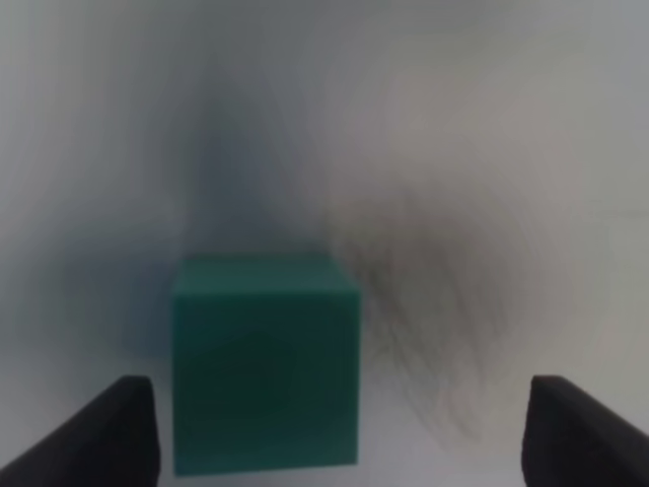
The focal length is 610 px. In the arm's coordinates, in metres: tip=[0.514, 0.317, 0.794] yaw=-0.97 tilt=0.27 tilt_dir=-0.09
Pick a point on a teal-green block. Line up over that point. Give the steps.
Teal-green block: pixel (267, 327)
Going straight down, the gripper lands at: (336, 375)
Error right in the image ≈ -0.015 m
Error up in the image ≈ 0.012 m
Image right, in the arm's axes = (cos(yaw), sin(yaw)) = (cos(-0.97), sin(-0.97)) = (0.565, -0.825)
Image up, in the arm's axes = (-sin(yaw), cos(yaw)) = (0.825, 0.565)
Move = error right × image right + error up × image up = -0.015 × (0.565, -0.825) + 0.012 × (0.825, 0.565) = (0.001, 0.019) m
Goal = tip + move = (0.514, 0.317) + (0.001, 0.019) = (0.515, 0.336) m
Distance to move = √(0.001² + 0.019²) = 0.019 m
Lined up to begin with (within 0.02 m)? 0.019 < 0.02, so yes
